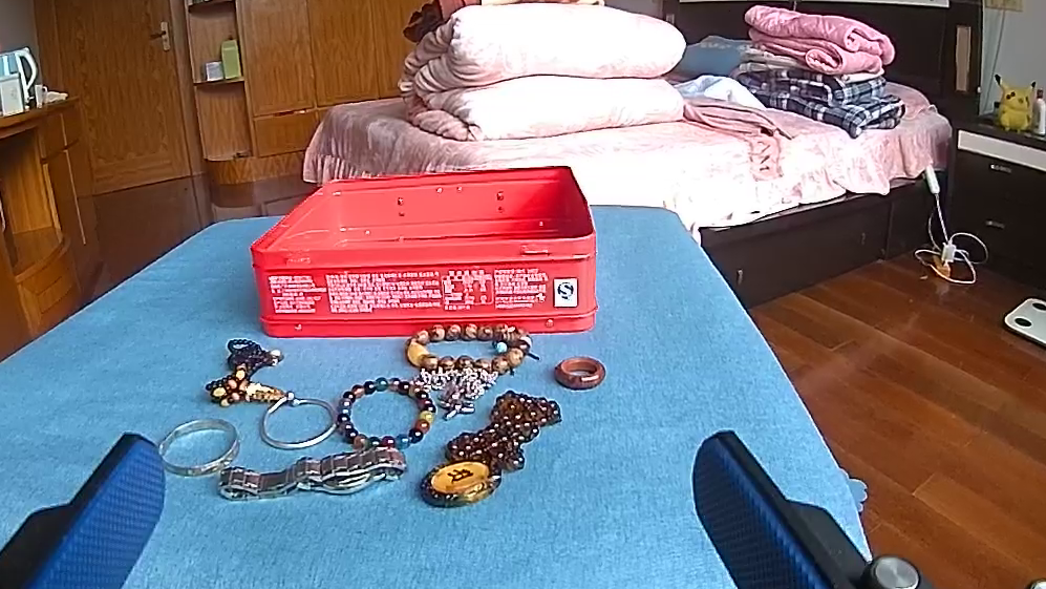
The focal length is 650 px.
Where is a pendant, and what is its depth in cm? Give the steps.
Pixel: (462, 483)
Edges: (425, 490), (494, 476)
Span in the image = √((494 - 425)² + (490 - 476)²) = 70 px
Actual span ≈ 3.3 cm
Distance = focal length · actual span / span in the image = 650 · 3.3 / 70 = 30.6 cm
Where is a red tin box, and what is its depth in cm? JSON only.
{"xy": [428, 267], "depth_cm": 43.3}
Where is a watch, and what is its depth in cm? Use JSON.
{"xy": [314, 475], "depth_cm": 30.1}
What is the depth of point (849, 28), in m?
1.502
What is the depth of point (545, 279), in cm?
42.7
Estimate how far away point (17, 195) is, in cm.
185.5
